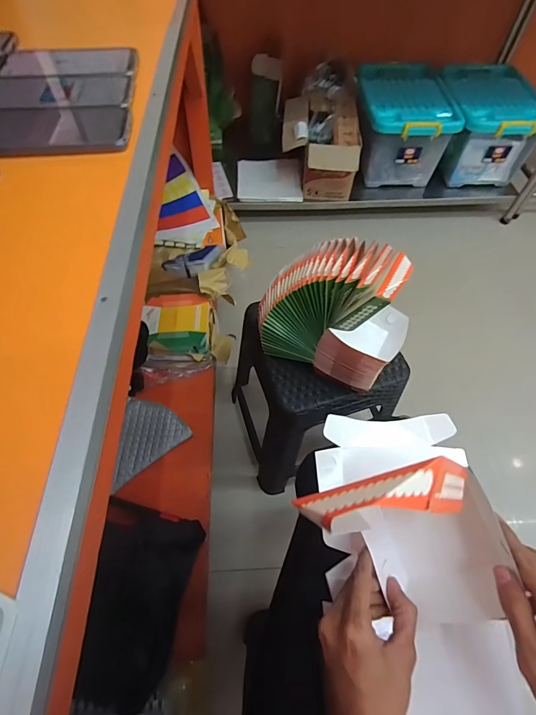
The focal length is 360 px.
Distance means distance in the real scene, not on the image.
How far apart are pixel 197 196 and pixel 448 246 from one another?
122.7cm

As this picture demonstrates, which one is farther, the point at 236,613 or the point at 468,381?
the point at 468,381

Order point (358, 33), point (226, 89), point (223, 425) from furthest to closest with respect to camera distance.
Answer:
point (358, 33)
point (226, 89)
point (223, 425)

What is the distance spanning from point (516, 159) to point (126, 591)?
1955 mm

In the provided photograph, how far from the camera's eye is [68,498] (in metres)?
0.199

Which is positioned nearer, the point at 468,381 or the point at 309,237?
the point at 309,237

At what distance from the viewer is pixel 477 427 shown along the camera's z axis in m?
1.836

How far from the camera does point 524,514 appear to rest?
67.66 inches

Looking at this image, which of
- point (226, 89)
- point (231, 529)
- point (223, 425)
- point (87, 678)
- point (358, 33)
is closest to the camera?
point (87, 678)

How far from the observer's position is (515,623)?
26.1cm

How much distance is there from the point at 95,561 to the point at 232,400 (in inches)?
35.24

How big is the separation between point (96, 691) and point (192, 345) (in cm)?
66.2

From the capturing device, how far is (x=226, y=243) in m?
1.042

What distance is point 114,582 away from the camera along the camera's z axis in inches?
24.24

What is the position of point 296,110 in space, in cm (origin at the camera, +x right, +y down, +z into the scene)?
(11.2, -98.3, 142.5)

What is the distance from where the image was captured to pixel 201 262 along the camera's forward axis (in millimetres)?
989

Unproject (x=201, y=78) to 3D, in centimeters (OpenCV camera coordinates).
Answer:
(-15.4, -64.5, 82.7)

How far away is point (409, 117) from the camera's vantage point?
136.4 cm

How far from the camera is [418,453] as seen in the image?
41.7 cm

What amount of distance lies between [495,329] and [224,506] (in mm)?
1547

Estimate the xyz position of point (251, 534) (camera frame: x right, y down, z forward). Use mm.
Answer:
(-44, 481, 974)

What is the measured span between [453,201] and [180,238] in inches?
50.58

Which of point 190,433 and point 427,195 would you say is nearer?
point 190,433
